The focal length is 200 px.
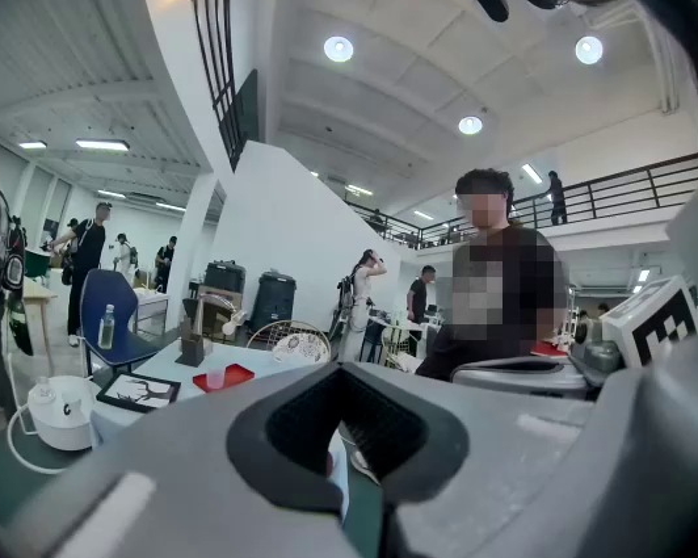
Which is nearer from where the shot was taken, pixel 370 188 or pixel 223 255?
pixel 223 255

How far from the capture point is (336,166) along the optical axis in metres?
6.389

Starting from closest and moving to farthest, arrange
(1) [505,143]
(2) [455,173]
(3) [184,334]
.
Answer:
(3) [184,334] → (1) [505,143] → (2) [455,173]

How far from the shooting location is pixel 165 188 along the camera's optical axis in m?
3.321

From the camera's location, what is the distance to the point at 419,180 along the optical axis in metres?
6.102

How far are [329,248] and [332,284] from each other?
68.4 centimetres

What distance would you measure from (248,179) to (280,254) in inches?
62.09

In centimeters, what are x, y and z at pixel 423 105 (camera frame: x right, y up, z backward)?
(192.8, 427.4, -377.0)

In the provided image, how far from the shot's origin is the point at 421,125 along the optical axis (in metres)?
4.396

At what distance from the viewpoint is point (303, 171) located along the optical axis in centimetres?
354.8

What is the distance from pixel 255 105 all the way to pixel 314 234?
3.633 m

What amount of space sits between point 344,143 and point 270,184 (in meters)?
3.559

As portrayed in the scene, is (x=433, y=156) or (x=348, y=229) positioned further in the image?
(x=433, y=156)

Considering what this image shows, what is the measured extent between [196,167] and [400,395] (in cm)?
397.8

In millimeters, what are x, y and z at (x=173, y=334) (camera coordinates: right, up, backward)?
(-2207, -748, -1967)

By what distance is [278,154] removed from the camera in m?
3.360

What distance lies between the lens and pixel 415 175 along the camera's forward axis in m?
6.212

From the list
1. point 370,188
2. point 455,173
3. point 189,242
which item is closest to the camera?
point 189,242

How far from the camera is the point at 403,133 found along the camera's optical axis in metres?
4.780

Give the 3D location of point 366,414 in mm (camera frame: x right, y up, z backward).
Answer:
(9, -62, -82)

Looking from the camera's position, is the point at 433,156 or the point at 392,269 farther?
the point at 433,156

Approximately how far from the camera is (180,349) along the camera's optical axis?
24.66 inches

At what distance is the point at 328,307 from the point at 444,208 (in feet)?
20.019
